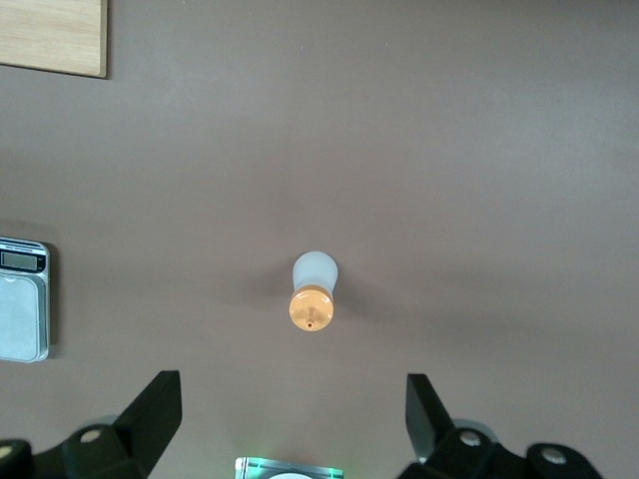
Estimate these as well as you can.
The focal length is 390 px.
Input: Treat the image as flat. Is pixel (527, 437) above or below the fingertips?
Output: Pixel (527, 437) appears below the fingertips in the image.
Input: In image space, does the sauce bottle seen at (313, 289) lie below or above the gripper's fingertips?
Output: In the photo, the sauce bottle seen at (313, 289) is above the gripper's fingertips.
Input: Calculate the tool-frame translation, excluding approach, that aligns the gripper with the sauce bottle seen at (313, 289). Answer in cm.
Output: Move the gripper 0.3 centimetres to the right and 3.3 centimetres down.
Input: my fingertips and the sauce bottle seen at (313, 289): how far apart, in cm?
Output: About 30.0 centimetres straight-line.
